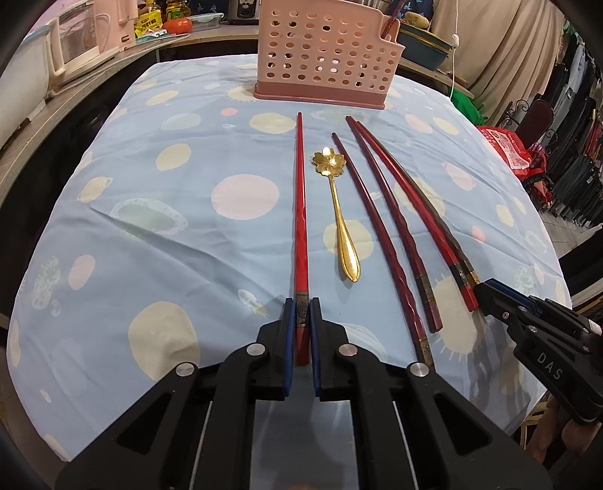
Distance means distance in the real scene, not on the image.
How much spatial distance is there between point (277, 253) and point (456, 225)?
0.535ft

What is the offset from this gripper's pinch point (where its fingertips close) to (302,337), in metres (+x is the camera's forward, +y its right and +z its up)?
(-0.016, 0.001, -0.014)

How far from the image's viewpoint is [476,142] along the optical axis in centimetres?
30.4

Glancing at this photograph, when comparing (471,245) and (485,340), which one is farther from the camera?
(471,245)

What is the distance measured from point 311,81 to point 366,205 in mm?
189

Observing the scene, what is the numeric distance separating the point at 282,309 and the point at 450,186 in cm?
21.7

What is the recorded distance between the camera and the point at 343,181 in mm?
184

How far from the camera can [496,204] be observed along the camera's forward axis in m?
0.21

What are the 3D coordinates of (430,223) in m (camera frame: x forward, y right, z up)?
(0.172, 0.107, 0.017)

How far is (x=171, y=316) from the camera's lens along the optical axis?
112mm

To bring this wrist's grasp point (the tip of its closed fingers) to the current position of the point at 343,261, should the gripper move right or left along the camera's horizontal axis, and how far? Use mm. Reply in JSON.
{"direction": "right", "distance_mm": 26}

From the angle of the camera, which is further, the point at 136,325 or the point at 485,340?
the point at 485,340

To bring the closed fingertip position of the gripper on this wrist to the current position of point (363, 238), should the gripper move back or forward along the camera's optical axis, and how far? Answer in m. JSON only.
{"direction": "forward", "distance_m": 0.026}

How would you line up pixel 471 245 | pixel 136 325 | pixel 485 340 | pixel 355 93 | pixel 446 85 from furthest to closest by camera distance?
pixel 446 85 > pixel 355 93 > pixel 471 245 > pixel 485 340 > pixel 136 325

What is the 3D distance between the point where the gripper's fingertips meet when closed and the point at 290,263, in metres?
0.03

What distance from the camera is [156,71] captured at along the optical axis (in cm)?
31.1

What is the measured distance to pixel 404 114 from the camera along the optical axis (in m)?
0.29

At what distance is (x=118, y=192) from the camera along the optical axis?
15.0cm

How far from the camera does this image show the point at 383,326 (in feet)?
0.41

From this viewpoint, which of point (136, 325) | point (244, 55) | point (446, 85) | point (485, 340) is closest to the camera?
point (136, 325)

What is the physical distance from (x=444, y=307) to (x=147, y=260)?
203mm

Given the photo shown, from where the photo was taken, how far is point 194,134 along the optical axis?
0.20 meters

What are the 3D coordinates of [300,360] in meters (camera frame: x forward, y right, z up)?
(0.111, -0.001, -0.060)

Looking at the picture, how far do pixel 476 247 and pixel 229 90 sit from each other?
352mm

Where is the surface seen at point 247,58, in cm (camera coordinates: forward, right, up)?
(36.1, -11.5, 39.0)

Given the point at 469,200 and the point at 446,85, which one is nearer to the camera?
the point at 469,200

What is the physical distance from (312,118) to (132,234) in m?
0.21
